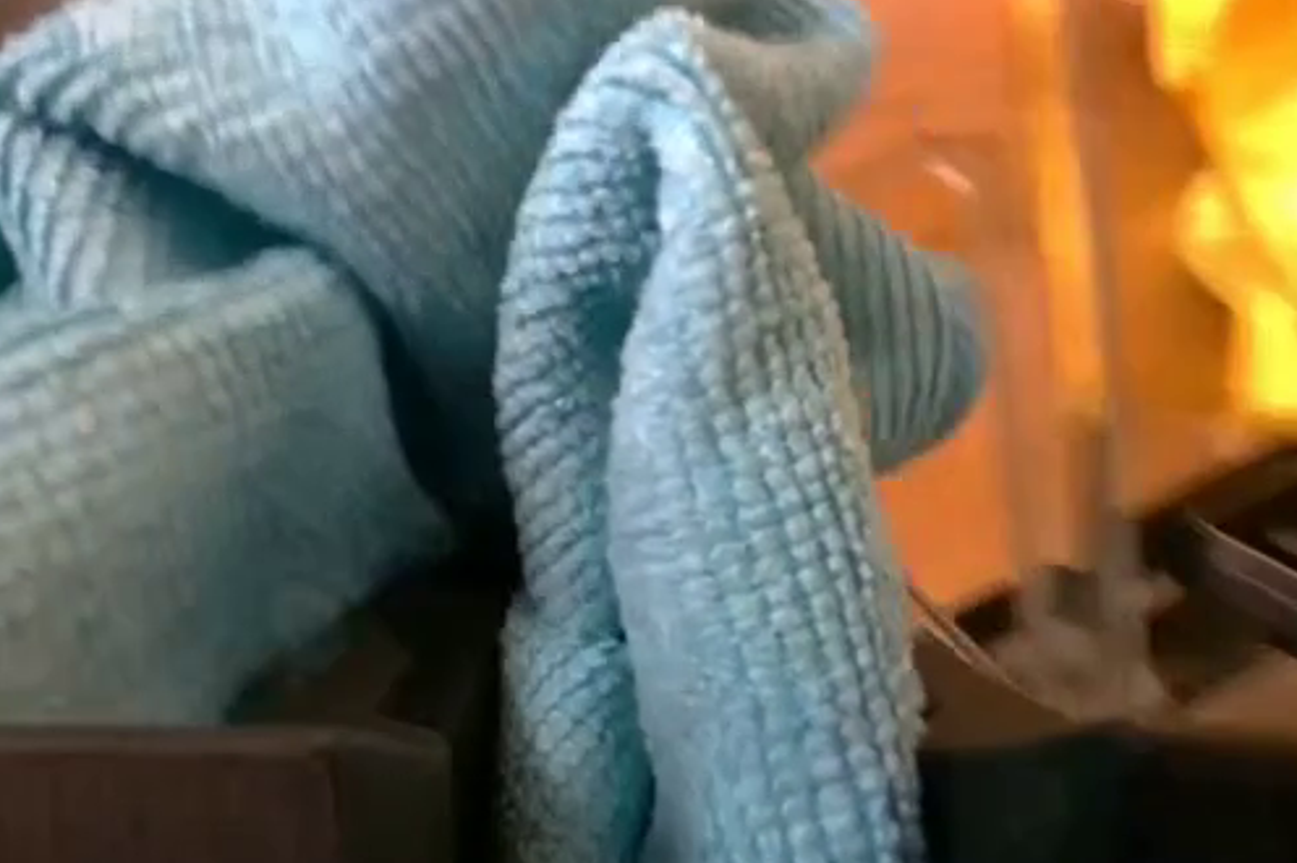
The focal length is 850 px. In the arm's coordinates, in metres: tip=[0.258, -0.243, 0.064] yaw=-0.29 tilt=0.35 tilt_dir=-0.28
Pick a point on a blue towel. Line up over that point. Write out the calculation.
Blue towel: pixel (354, 252)
Where the gripper would land: (468, 392)
Offset right in the picture ≈ -0.032 m
Offset up in the picture ≈ 0.043 m
Picture right, in the arm's axes = (cos(yaw), sin(yaw)) = (cos(-0.29), sin(-0.29)) = (0.958, -0.286)
Picture up, in the arm's axes = (-sin(yaw), cos(yaw)) = (0.286, 0.958)
Move = offset right · picture right + offset up · picture up = -0.032 · (0.958, -0.286) + 0.043 · (0.286, 0.958) = (-0.018, 0.050) m
New position = tip + move = (0.258, -0.243) + (-0.018, 0.050) = (0.240, -0.193) m
Distance to move = √((-0.018)² + 0.050²) = 0.053 m
Lined up before moving (within 0.02 m)? 0.053 ≥ 0.02, so no
